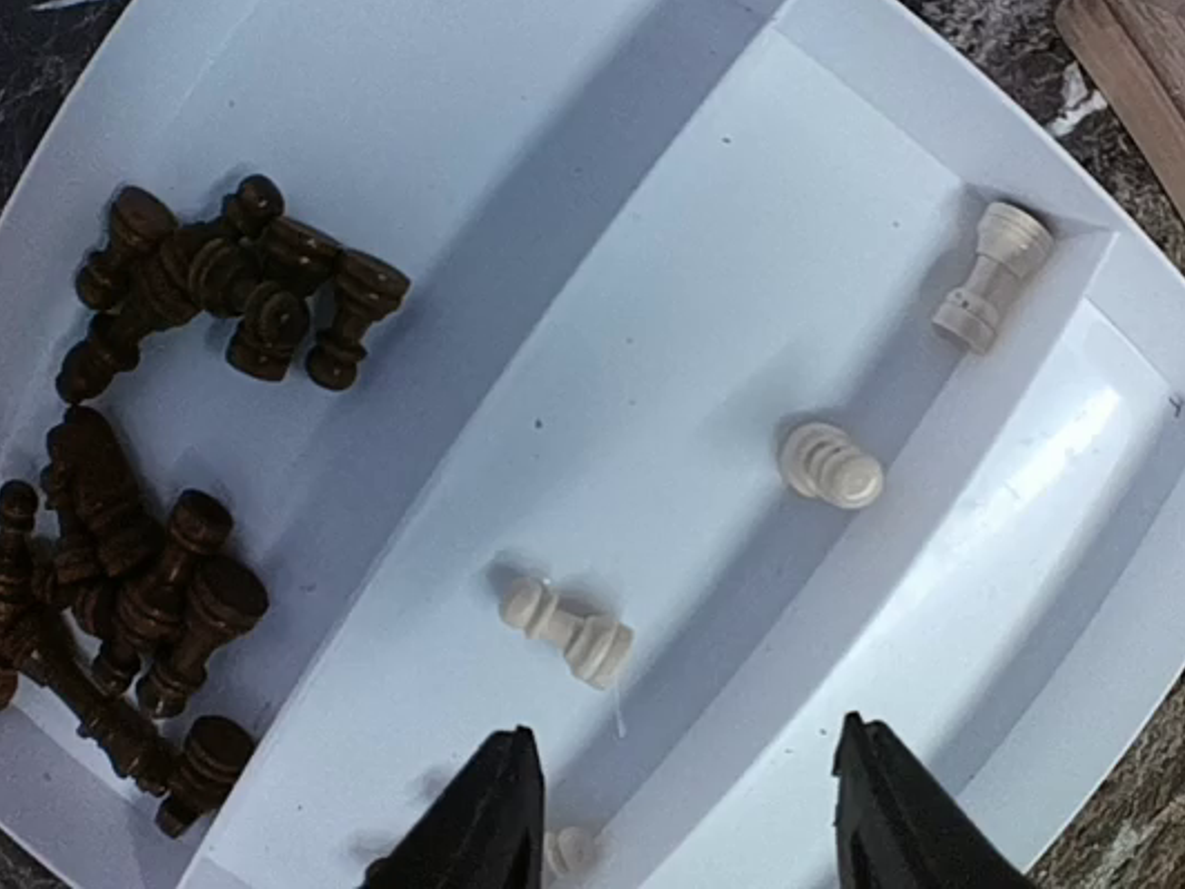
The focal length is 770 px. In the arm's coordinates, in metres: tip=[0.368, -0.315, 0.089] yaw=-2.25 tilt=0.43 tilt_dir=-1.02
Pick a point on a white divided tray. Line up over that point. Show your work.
White divided tray: at (678, 177)
Where the gripper would land: (640, 601)
Offset right in the image: about 0.009 m
Offset up in the image: about 0.091 m
Image right, in the arm's axes = (cos(yaw), sin(yaw)) = (cos(-2.25), sin(-2.25)) = (-0.628, -0.778)
Image up, in the arm's axes = (-sin(yaw), cos(yaw)) = (0.778, -0.628)
Move = offset right * image right + offset up * image up = 0.009 * (-0.628, -0.778) + 0.091 * (0.778, -0.628) = (0.065, -0.064) m
Goal = tip + move = (0.368, -0.315) + (0.065, -0.064) = (0.433, -0.379) m
Distance to move = sqrt(0.065^2 + (-0.064)^2) = 0.091 m
Already lined up (within 0.02 m)? 0.091 >= 0.02, so no
